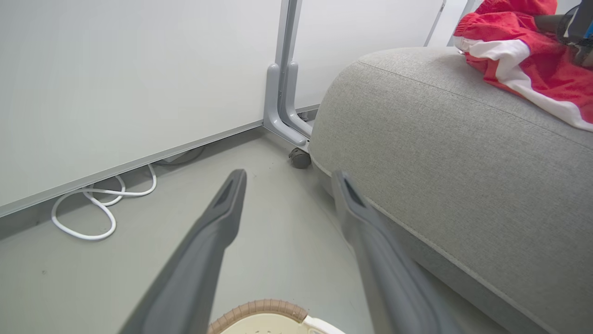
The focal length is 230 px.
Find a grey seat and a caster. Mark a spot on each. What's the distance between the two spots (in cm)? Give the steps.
Grey seat: pixel (468, 165), depth: about 28.7 cm
Caster: pixel (299, 157), depth: about 63.3 cm
Difference across the image: about 21.4 cm
Depth difference = 63.3 - 28.7 = 34.6 cm
Distance = sqrt(difference across the image^2 + depth difference^2) = sqrt(21.4^2 + 34.6^2) = 40.7 cm
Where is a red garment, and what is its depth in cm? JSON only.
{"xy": [521, 59], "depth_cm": 25.5}
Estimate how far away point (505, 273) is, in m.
0.289
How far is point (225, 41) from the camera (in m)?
0.476
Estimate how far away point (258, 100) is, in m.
0.636
